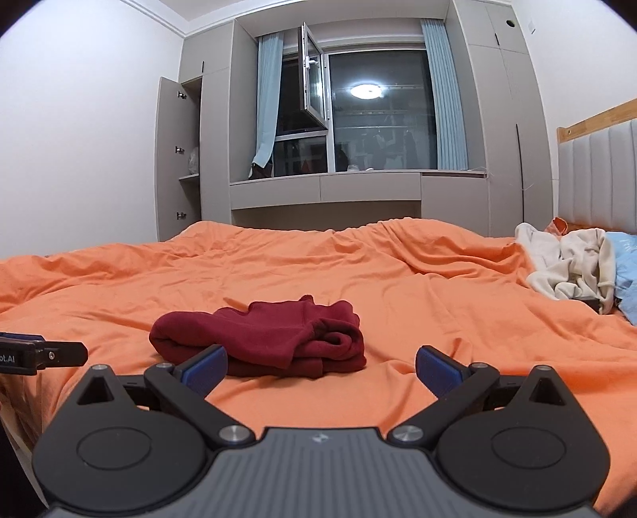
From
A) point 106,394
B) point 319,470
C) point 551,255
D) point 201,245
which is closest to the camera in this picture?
point 319,470

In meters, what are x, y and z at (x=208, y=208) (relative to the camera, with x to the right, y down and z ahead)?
(-0.878, -0.519, 2.127)

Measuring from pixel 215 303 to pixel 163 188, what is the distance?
1.84 metres

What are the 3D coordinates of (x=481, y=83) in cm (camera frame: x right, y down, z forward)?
(110.4, -132.4, 149.2)

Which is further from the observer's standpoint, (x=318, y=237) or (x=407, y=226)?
(x=318, y=237)

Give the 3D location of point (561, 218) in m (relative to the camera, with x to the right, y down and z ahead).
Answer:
(1.241, -0.293, 1.124)

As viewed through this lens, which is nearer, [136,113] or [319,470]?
[319,470]

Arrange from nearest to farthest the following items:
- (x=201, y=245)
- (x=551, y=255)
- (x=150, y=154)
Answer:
1. (x=551, y=255)
2. (x=201, y=245)
3. (x=150, y=154)

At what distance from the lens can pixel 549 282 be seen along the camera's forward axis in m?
0.52

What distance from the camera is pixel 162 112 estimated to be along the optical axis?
185.1cm

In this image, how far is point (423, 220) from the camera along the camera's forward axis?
98.1cm

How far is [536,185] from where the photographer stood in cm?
155.3

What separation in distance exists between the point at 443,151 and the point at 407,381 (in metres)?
2.30

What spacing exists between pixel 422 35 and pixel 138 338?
3038 mm

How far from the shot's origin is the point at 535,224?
1.61 metres

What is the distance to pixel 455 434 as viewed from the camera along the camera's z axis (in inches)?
2.04

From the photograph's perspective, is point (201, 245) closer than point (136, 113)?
Yes

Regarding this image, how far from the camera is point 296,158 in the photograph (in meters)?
2.62

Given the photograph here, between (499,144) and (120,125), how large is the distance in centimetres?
259.1

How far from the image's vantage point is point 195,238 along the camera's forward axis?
134.2 centimetres

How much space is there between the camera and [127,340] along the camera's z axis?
33.0 centimetres

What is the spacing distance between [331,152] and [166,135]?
1.46 metres

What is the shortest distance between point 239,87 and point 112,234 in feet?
5.04
